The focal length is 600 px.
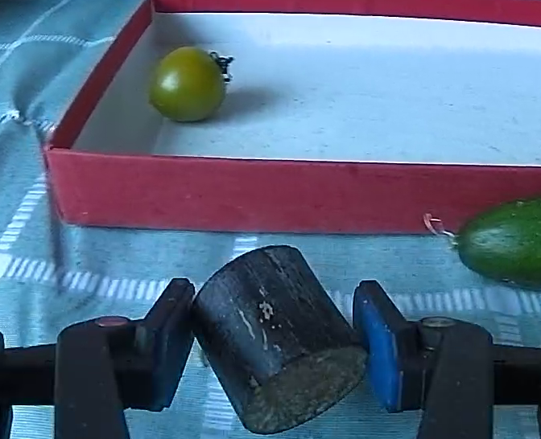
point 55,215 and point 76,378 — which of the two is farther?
point 55,215

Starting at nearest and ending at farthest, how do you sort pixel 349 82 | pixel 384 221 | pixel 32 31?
pixel 384 221, pixel 349 82, pixel 32 31

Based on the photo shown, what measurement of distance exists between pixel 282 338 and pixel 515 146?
194mm

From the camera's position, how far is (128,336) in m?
0.107

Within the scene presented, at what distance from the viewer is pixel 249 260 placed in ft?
0.451

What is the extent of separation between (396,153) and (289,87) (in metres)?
0.077

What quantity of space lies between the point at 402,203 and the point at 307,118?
93 mm

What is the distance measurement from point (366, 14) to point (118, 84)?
16.4cm

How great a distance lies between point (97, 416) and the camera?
7.4cm

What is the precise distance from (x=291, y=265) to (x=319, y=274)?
7.2 centimetres

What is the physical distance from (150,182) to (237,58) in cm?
15.2

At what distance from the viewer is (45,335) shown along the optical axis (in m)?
0.179

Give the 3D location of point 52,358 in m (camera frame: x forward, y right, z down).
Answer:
(0.097, -0.037, 0.024)

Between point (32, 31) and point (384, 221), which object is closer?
point (384, 221)

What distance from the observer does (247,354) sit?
0.403 feet

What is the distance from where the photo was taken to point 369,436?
0.158 meters

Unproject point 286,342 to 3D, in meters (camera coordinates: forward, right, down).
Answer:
(0.122, 0.003, 0.025)

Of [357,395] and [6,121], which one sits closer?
[357,395]

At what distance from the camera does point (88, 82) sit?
0.248 metres

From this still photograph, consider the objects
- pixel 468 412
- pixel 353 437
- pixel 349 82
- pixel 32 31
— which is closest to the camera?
pixel 468 412

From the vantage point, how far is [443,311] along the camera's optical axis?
0.635 ft

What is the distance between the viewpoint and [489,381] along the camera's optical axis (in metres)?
0.083

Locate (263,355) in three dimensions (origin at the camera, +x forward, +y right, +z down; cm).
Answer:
(12.1, -0.1, 2.8)
